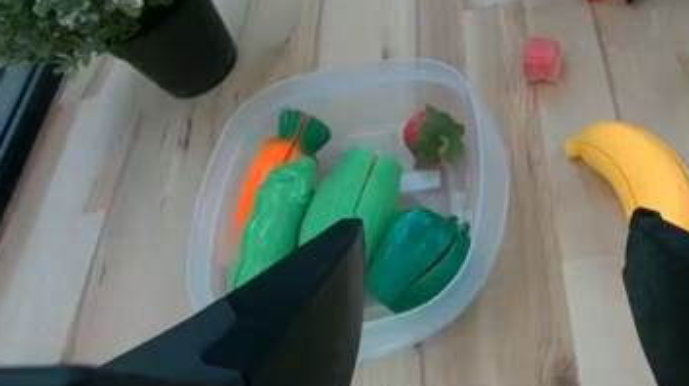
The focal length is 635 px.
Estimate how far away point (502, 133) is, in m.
0.388
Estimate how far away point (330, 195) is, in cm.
33.0
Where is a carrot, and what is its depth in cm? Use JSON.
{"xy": [266, 163], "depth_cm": 36.7}
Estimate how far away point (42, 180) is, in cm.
48.0
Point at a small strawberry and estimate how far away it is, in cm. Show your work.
Position in the image: (430, 131)
Endpoints: (421, 110), (448, 162)
Span in pixels = sqrt((448 - 421)**2 + (162 - 110)**2) = 59 px
Actual span ~ 3.4 cm
Depth = focal length * actual span / span in pixels = 635 * 3.4 / 59 = 36.6 cm
